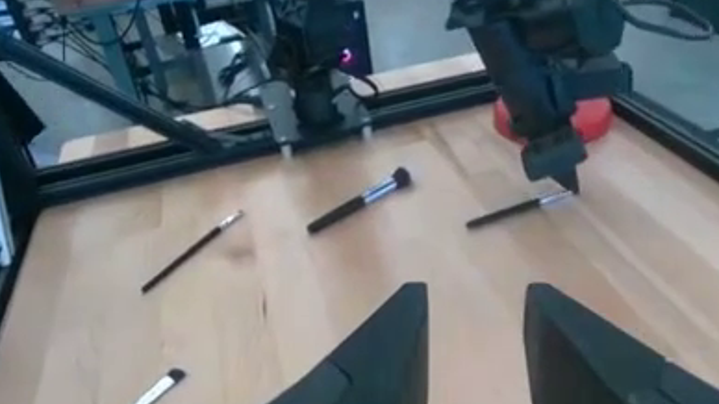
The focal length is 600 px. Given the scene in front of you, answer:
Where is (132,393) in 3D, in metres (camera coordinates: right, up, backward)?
(-0.182, -0.155, -0.504)

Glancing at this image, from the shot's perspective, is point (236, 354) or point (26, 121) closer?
point (236, 354)

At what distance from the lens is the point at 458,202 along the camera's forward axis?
67.2 cm

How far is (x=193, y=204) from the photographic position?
2.483 feet

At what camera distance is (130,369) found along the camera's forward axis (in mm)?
528

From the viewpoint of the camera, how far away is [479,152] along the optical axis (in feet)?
2.503

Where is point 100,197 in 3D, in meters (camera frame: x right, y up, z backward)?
(-0.328, 0.005, -0.812)

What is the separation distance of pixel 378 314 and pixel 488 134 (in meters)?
0.743

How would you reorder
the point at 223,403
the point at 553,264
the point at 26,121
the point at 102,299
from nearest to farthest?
the point at 223,403 < the point at 553,264 < the point at 102,299 < the point at 26,121

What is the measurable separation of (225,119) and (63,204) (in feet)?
0.827

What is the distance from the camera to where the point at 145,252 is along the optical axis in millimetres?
683

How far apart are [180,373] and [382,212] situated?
10.80 inches

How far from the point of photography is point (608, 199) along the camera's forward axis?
2.078 feet

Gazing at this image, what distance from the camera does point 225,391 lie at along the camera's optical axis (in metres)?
0.489

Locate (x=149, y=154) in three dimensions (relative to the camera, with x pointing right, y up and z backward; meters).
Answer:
(-0.280, 0.063, -0.850)

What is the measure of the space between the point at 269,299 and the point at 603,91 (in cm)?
37.8

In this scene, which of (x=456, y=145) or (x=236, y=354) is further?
(x=456, y=145)

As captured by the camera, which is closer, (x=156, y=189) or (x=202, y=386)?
(x=202, y=386)

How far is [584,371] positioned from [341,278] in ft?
1.708

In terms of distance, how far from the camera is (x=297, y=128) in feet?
2.711

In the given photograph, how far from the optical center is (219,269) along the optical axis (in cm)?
63.4

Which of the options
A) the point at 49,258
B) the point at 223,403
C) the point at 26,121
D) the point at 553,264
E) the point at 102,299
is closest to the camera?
the point at 223,403

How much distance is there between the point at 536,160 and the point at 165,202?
1.494 feet
